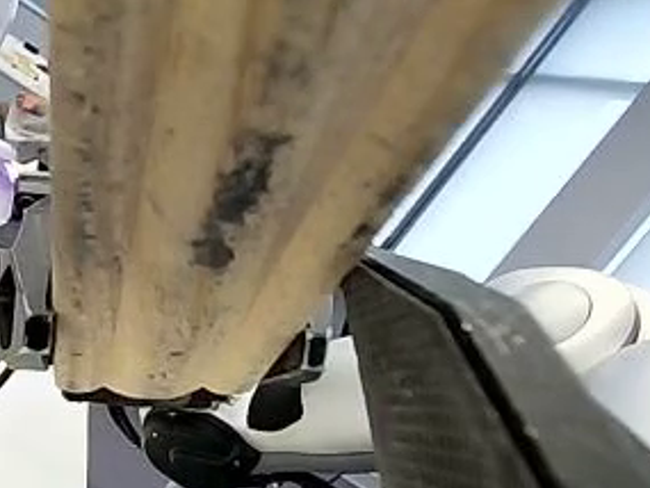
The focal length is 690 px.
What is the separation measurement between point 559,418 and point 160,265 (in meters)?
0.050

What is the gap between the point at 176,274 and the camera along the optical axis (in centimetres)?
9.2

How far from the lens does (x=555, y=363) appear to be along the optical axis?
0.071 m

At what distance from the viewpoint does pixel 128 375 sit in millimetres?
117

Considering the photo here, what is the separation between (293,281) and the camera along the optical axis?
9.2 centimetres

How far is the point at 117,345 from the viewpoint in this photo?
11.0 cm

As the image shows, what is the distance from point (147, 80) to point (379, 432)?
1.96 inches

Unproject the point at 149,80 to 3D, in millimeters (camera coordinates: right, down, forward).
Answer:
(-17, -16, 64)

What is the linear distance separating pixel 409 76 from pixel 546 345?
0.029 metres

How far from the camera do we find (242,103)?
0.066 m

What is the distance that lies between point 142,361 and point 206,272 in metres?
0.032

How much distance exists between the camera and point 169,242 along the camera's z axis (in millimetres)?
86

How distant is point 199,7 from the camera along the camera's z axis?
5.9 centimetres

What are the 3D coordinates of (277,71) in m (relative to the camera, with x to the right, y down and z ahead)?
(-0.004, -0.016, 0.063)

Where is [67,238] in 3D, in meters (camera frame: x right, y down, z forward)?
(-0.035, -0.001, 0.089)

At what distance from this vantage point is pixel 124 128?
0.070m
